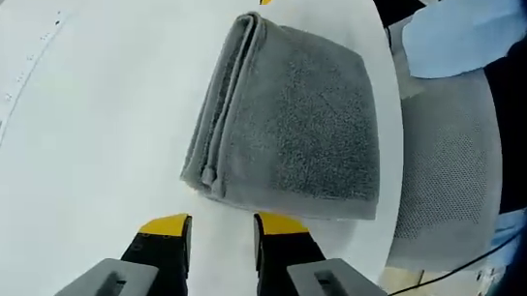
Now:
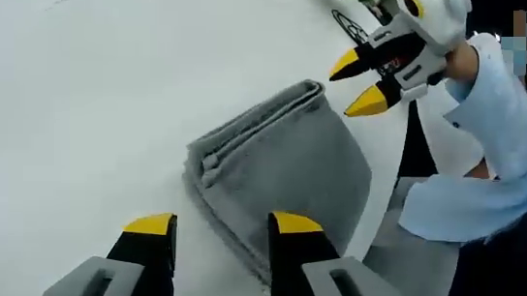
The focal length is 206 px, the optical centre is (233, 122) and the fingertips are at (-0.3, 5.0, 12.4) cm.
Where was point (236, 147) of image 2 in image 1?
[220, 143]
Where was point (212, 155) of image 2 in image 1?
[205, 169]
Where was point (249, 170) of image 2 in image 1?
[245, 152]
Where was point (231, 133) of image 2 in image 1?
[205, 134]
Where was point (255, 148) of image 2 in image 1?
[235, 130]
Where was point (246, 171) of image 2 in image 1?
[243, 154]
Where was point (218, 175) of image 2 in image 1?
[223, 181]
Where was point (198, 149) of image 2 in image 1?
[192, 175]
